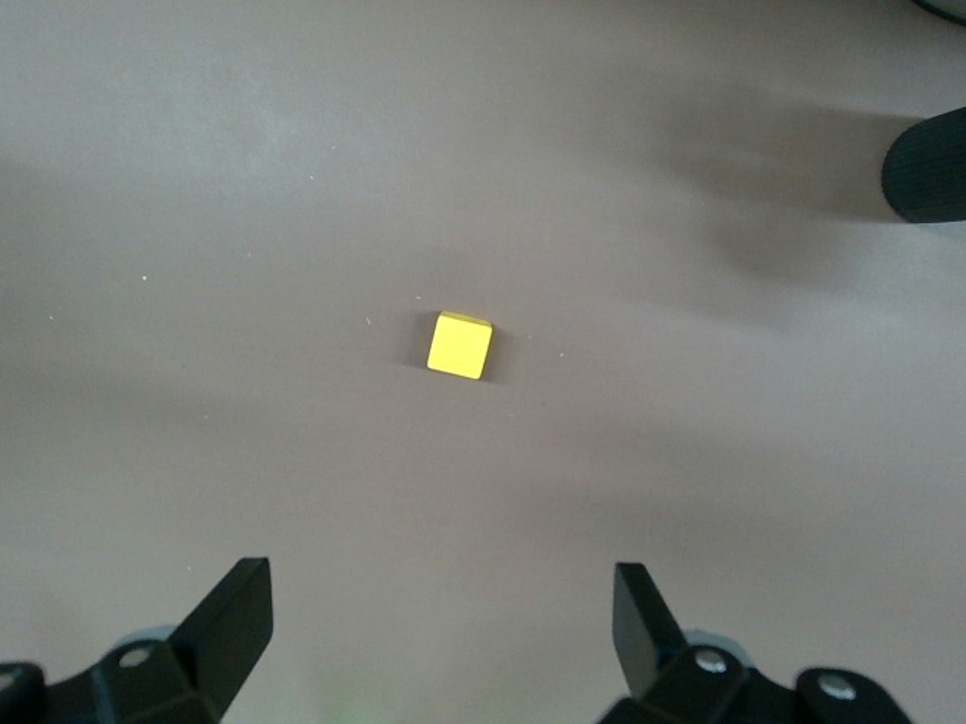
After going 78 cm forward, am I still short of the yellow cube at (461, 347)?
No
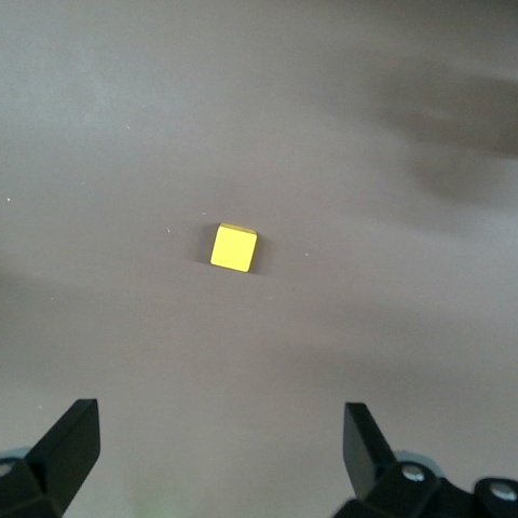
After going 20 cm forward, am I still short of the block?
Yes
